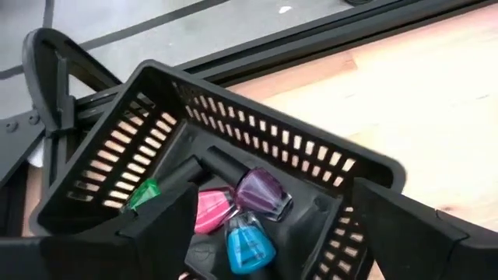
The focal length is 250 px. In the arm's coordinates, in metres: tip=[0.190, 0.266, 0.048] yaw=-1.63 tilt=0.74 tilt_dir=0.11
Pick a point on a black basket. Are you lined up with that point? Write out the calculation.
Black basket: pixel (170, 107)
Going straight down, the gripper lands at: (279, 199)
Error right in the image ≈ -0.073 m
Error up in the image ≈ 0.066 m
Image right, in the arm's axes = (cos(yaw), sin(yaw)) = (cos(-1.63), sin(-1.63)) = (-0.059, -0.998)
Image up, in the arm's axes = (-sin(yaw), cos(yaw)) = (0.998, -0.059)
Move = error right × image right + error up × image up = -0.073 × (-0.059, -0.998) + 0.066 × (0.998, -0.059) = (0.070, 0.069) m
Target = tip + move = (0.190, 0.266) + (0.070, 0.069) = (0.260, 0.335) m
Length of the move = √(0.070² + 0.069²) = 0.098 m
Lined up (within 0.02 m)? 0.098 ≥ 0.02, so no
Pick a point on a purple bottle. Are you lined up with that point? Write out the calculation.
Purple bottle: pixel (261, 197)
Going straight down, the gripper lands at: (279, 199)
Error right in the image ≈ -0.010 m
Error up in the image ≈ 0.001 m
Image right, in the arm's axes = (cos(yaw), sin(yaw)) = (cos(-1.63), sin(-1.63)) = (-0.059, -0.998)
Image up, in the arm's axes = (-sin(yaw), cos(yaw)) = (0.998, -0.059)
Move = error right × image right + error up × image up = -0.010 × (-0.059, -0.998) + 0.001 × (0.998, -0.059) = (0.002, 0.010) m
Target = tip + move = (0.190, 0.266) + (0.002, 0.010) = (0.192, 0.276) m
Length of the move = √(0.002² + 0.010²) = 0.010 m
Lined up (within 0.02 m)? 0.010 < 0.02, so yes
